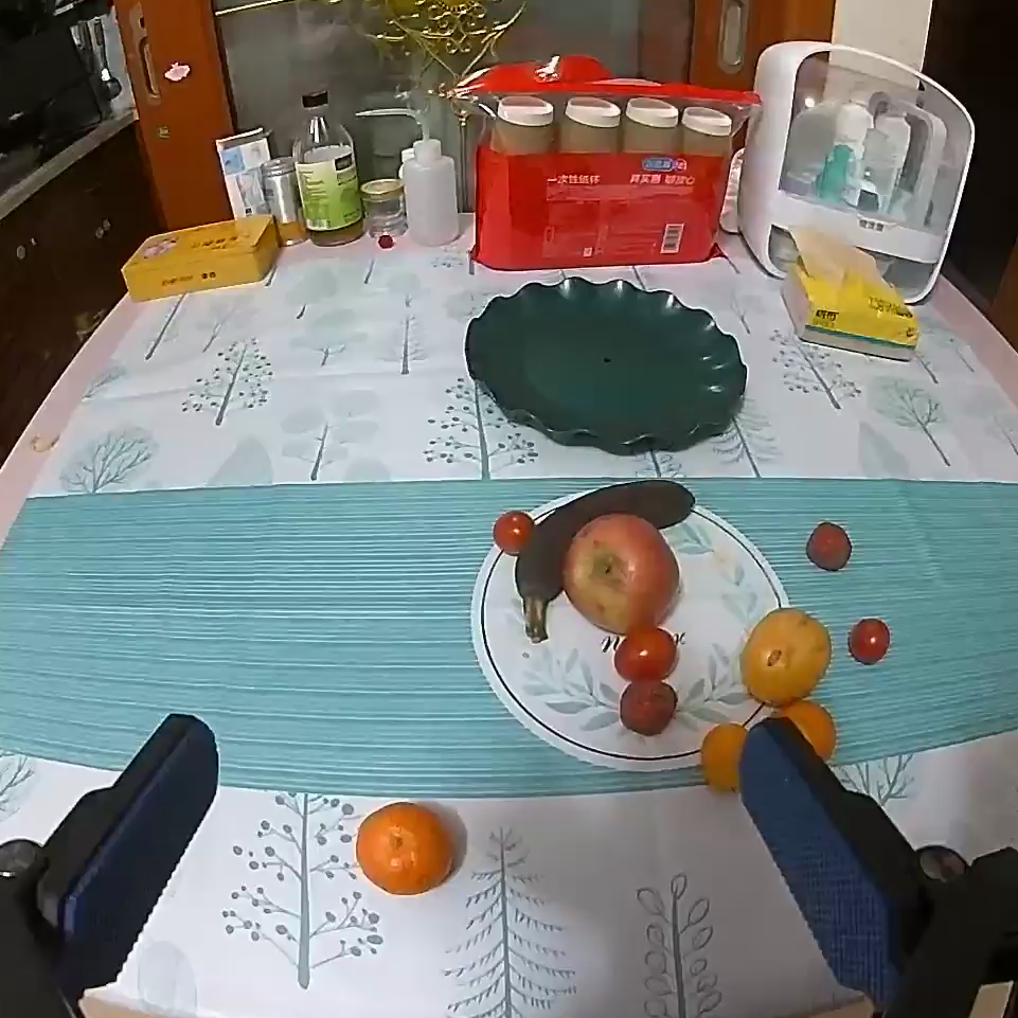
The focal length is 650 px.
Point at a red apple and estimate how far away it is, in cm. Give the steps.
Pixel: (621, 571)
Opposite edges: (589, 522), (651, 627)
Size in pixels = √((651 - 589)² + (627 - 522)²) = 122 px
True size ≈ 6.9 cm
Distance from the camera = focal length × true size / size in pixels = 650 × 6.9 / 122 = 36.8 cm
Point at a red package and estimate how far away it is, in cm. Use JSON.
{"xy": [597, 190], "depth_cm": 59.8}
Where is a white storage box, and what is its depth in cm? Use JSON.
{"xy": [862, 158], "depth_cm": 58.6}
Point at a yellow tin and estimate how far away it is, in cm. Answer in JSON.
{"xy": [200, 259], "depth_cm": 67.2}
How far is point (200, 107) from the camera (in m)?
0.669
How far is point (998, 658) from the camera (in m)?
0.350
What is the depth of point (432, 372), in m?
0.561
